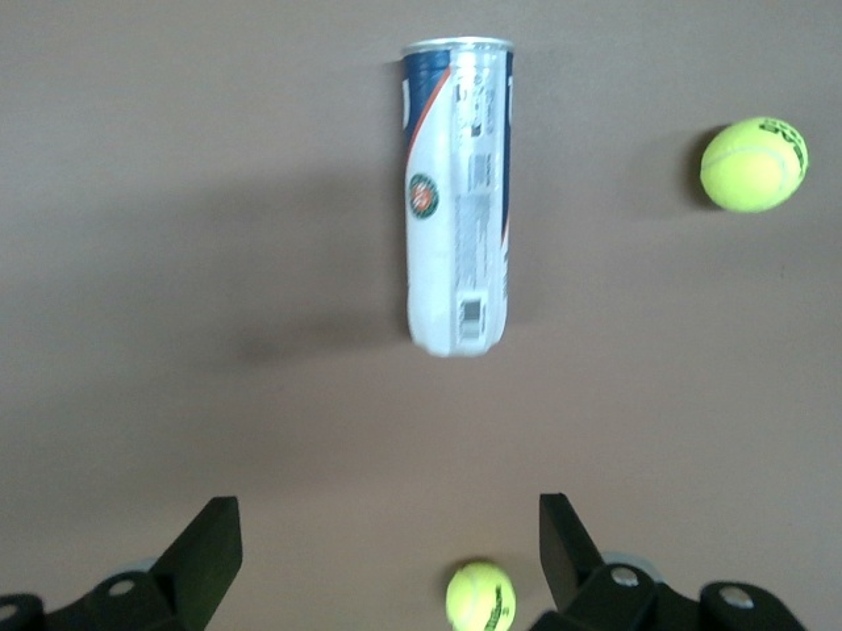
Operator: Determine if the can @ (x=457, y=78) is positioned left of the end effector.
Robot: No
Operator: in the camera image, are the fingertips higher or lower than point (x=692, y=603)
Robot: The fingertips are higher in the camera image.
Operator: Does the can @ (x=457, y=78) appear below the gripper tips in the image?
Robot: No.
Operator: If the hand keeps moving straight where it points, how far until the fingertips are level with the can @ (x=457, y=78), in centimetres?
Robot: 17.1 cm more.
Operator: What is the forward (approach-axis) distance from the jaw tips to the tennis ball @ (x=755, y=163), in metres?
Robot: 0.198 m forward.
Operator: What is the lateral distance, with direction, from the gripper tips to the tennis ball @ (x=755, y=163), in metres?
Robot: For the tennis ball @ (x=755, y=163): 0.241 m right.
